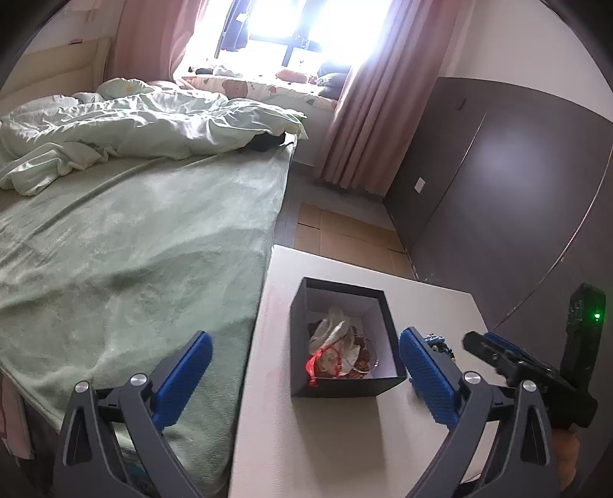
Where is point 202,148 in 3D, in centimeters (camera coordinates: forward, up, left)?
(54.4, 31.0, 28.2)

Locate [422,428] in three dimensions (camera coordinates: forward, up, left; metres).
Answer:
(0.206, -0.201, -0.140)

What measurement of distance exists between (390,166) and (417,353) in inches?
70.67

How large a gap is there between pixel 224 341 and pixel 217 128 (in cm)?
60.5

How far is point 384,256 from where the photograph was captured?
50.38 inches

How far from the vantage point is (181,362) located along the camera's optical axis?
0.260 ft

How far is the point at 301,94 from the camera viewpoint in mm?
1372

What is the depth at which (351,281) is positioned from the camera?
14.37 inches

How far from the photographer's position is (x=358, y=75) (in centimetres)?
113.8

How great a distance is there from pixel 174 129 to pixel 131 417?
66.7 centimetres

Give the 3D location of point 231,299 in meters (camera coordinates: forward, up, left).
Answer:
(0.276, -0.046, 0.091)

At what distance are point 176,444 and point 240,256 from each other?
0.854 feet

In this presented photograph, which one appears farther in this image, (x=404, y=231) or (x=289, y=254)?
(x=404, y=231)

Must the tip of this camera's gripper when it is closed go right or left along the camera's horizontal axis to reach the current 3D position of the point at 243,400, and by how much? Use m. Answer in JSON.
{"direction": "left", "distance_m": 0.060}

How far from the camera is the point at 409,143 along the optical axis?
146.8cm

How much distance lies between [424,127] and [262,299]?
66.85 inches

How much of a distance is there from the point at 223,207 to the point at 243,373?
0.301 metres

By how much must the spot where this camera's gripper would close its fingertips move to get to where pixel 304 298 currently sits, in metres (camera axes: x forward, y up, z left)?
(0.104, -0.001, 0.002)

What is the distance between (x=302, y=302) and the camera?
0.239m

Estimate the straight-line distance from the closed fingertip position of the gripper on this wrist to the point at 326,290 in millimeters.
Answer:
139

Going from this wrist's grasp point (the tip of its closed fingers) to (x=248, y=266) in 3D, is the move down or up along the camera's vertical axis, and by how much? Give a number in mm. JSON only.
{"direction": "up", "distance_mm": 29}

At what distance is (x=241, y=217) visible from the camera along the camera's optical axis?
0.403m

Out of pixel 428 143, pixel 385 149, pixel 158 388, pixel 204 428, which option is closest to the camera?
pixel 158 388

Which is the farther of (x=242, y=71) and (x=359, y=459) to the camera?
(x=242, y=71)

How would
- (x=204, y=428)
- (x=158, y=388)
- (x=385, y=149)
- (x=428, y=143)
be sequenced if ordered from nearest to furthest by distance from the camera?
1. (x=158, y=388)
2. (x=204, y=428)
3. (x=428, y=143)
4. (x=385, y=149)

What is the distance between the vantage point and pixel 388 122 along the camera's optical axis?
136.7 centimetres

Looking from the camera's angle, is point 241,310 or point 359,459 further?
point 241,310
